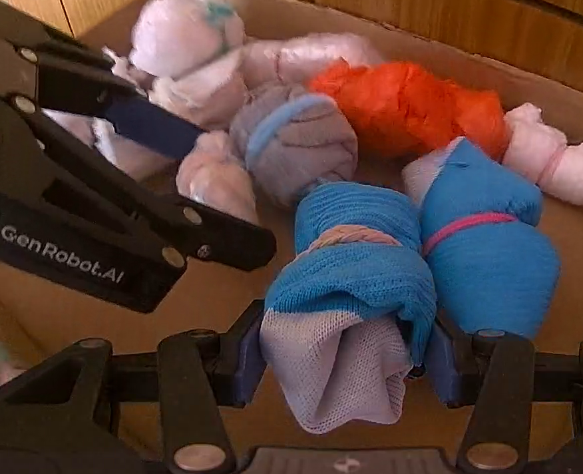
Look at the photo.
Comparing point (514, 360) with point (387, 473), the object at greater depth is point (514, 360).
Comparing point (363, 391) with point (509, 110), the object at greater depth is point (509, 110).
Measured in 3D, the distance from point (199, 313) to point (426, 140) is 4in.
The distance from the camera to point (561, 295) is 7in.
